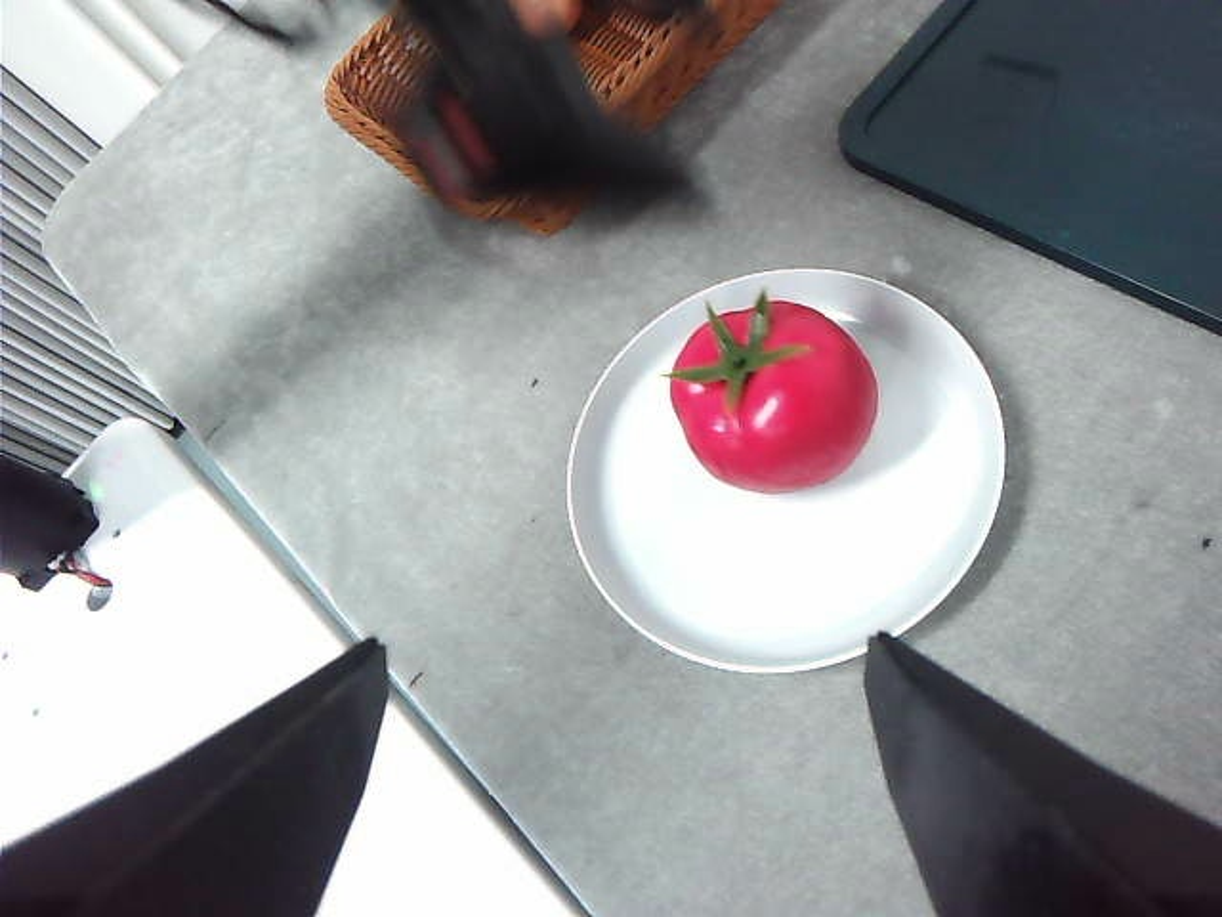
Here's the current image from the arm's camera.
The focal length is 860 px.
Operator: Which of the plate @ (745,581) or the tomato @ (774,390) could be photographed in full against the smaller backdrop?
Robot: the tomato
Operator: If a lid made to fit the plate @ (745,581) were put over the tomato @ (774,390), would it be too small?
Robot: no
